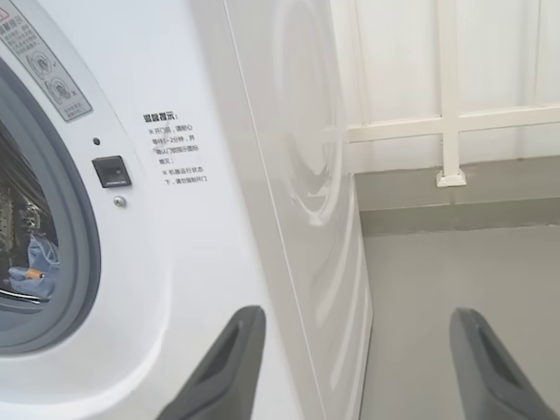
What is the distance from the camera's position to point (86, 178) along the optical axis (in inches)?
14.23

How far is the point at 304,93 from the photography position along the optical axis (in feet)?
1.567

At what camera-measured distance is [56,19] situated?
0.295 m

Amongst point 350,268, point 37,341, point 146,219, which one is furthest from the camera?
point 350,268

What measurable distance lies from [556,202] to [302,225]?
79.5cm

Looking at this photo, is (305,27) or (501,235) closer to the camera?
(305,27)

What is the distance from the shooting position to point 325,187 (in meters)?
0.533

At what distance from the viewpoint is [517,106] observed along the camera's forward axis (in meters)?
1.087

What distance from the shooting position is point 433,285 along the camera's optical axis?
2.910 ft

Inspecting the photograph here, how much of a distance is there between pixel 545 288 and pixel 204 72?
0.763 meters

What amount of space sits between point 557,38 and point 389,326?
29.23 inches

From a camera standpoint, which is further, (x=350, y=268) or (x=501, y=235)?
(x=501, y=235)

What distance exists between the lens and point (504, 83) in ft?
3.536

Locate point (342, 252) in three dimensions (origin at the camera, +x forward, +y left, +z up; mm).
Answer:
(608, -82, -56)

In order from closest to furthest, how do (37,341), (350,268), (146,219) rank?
(146,219) < (37,341) < (350,268)

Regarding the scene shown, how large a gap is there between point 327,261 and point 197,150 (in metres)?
0.252

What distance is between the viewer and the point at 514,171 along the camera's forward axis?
115.4cm

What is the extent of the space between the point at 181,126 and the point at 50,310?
23.5 cm

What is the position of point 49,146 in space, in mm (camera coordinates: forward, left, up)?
(358, 157, 41)

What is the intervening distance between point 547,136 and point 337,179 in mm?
809

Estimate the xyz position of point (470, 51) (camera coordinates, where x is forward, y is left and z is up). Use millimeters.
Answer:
(1074, -431, 356)

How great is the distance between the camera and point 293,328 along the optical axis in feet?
1.239

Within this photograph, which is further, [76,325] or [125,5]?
[76,325]
